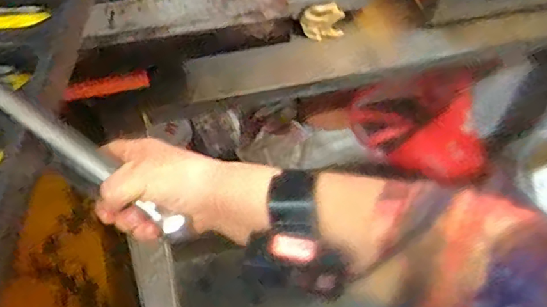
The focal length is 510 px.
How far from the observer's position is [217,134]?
1465 mm

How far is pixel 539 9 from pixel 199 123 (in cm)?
86.4

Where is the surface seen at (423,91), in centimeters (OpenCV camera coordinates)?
(36.2, -15.1, 128.6)

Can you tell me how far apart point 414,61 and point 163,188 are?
98.9 centimetres

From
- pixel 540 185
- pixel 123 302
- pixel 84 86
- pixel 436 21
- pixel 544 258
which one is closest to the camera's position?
pixel 544 258

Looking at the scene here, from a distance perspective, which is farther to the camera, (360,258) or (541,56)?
(541,56)

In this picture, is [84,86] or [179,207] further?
[84,86]

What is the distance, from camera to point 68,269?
0.690 meters

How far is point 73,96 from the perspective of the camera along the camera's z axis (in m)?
0.732

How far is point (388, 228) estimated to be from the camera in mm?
357

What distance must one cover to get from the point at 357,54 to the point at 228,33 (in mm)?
422

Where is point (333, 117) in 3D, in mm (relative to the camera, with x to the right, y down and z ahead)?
(163, -99, 1428)

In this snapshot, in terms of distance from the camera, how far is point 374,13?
1167 mm

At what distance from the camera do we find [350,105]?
1.388 m

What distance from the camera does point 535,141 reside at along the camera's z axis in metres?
1.473

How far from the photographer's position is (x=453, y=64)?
3.948 ft

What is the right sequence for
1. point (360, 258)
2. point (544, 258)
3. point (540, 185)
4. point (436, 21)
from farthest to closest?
point (540, 185), point (436, 21), point (360, 258), point (544, 258)

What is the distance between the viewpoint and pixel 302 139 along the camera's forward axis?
138.8 cm

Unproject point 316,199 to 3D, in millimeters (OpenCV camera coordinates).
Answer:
(31, 34, 375)

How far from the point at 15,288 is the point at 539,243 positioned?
60.0cm

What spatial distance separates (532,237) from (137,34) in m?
0.526

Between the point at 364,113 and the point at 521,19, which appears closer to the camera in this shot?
the point at 521,19

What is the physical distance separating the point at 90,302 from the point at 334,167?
2.832ft
